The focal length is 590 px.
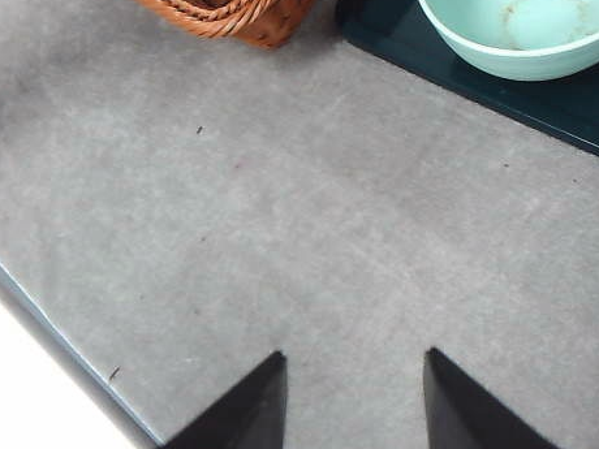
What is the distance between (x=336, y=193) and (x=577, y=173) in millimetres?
128

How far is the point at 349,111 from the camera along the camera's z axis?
13.76 inches

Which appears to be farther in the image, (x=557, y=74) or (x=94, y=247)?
(x=94, y=247)

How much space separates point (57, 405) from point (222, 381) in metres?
0.109

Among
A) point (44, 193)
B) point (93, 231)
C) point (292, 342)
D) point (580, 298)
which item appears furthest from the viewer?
point (44, 193)

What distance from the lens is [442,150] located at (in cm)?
31.7

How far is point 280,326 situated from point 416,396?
8.3 cm

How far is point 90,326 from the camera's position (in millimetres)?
371

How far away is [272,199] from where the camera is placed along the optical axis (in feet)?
1.146

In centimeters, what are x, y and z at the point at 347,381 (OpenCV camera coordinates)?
(2.4, 8.0, 29.4)

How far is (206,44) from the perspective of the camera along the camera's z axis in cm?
41.5

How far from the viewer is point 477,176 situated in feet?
0.997

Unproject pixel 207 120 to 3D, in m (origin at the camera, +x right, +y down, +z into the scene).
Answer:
(-0.059, -0.068, 0.391)

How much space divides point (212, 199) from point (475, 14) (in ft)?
0.613

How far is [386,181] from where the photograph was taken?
0.324m

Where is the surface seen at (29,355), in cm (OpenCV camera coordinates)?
(-16.7, 8.2, 38.2)

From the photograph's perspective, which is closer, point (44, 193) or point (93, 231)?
point (93, 231)

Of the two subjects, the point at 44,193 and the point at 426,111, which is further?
the point at 44,193

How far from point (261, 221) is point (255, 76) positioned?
104 mm

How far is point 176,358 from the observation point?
0.339 m

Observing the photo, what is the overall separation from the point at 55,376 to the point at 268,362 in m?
0.296

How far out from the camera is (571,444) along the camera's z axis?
24.5cm

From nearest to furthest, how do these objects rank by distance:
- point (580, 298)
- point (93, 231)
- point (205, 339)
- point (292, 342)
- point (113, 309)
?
point (580, 298) → point (292, 342) → point (205, 339) → point (113, 309) → point (93, 231)
